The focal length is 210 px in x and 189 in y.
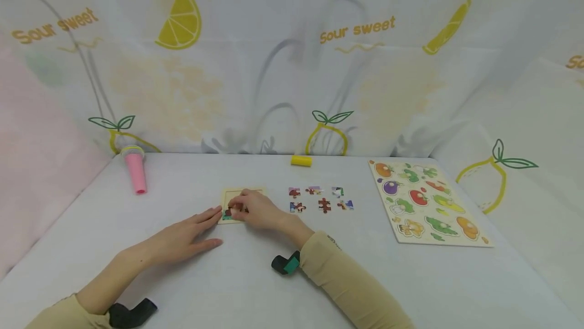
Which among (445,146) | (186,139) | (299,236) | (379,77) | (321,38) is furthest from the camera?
(445,146)

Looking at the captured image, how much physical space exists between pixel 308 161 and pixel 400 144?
30.5 cm

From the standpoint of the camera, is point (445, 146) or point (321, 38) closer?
point (321, 38)

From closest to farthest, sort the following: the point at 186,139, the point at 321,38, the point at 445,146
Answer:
the point at 321,38
the point at 186,139
the point at 445,146

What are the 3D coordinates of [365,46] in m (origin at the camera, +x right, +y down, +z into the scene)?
(0.147, -0.284, 0.465)

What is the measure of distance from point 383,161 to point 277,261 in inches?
17.99

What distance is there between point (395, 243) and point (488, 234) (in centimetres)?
21.9

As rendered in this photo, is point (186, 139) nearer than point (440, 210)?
No

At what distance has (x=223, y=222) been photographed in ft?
1.521

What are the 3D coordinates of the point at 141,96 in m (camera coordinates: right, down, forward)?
(-0.359, -0.173, 0.496)

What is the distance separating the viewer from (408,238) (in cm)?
46.3

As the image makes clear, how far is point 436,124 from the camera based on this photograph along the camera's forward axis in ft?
2.019

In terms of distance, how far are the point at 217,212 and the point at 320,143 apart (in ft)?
1.185

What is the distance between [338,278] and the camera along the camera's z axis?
1.105 feet

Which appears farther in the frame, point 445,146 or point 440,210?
point 445,146

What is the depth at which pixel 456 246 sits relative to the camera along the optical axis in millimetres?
461

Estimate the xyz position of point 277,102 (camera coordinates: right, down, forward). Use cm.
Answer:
(-5.1, -17.8, 55.1)

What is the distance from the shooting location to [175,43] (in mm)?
434

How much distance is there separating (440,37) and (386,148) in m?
0.332

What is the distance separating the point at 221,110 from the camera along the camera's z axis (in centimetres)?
54.1

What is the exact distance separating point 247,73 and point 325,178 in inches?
13.74

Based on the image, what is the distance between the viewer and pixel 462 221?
0.502 meters

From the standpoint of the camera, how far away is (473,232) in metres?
0.480
